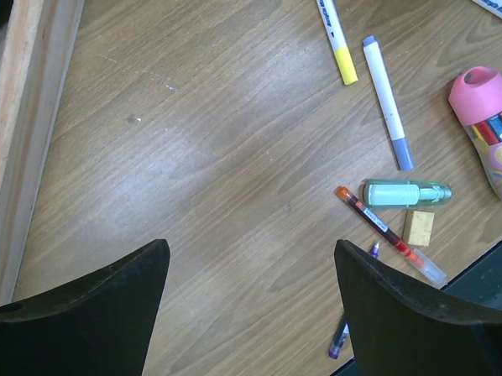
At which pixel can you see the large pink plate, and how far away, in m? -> I don't see any large pink plate in this image.
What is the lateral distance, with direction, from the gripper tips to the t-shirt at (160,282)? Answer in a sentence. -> I can't tell, because I don't see any t-shirt.
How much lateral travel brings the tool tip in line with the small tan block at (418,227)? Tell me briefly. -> 0.150m right or so.
